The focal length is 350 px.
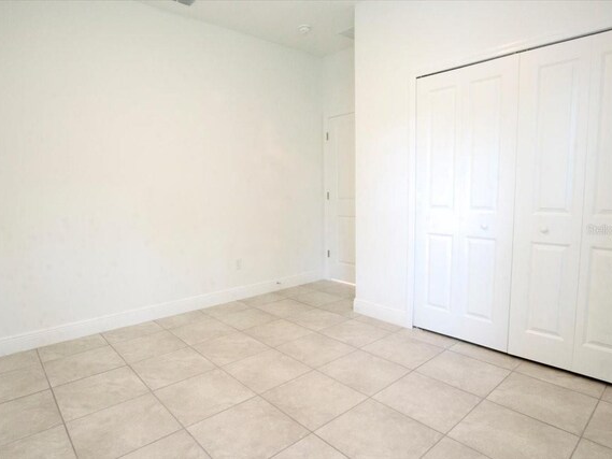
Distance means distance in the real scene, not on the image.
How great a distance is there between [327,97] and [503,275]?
3.24 meters

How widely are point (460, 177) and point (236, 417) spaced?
7.85 ft

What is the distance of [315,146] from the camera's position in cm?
488

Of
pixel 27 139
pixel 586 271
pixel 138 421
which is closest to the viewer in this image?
pixel 138 421

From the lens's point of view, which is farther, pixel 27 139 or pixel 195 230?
pixel 195 230

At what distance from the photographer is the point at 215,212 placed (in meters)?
3.97

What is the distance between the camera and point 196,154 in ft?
12.3

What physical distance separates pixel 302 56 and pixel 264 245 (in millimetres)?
2515

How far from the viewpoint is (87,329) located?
3.16m

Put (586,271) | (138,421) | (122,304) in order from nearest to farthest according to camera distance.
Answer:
(138,421), (586,271), (122,304)

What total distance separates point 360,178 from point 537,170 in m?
1.51

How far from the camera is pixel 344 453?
1.74m

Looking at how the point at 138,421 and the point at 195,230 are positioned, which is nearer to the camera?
the point at 138,421

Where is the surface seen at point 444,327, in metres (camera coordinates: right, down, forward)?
(1.20, 0.85, 3.10)

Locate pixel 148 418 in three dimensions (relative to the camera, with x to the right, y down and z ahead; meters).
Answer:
(-0.90, 1.09, 2.01)

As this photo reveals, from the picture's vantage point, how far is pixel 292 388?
2.31 m

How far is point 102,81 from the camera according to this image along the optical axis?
10.3 feet

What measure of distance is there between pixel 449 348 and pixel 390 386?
818 millimetres

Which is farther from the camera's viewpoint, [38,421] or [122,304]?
[122,304]

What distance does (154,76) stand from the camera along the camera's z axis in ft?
11.2

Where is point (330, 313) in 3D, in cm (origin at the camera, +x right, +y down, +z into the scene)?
(26, 88, 372)

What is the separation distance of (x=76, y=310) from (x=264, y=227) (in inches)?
84.4

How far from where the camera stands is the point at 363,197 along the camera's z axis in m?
3.58
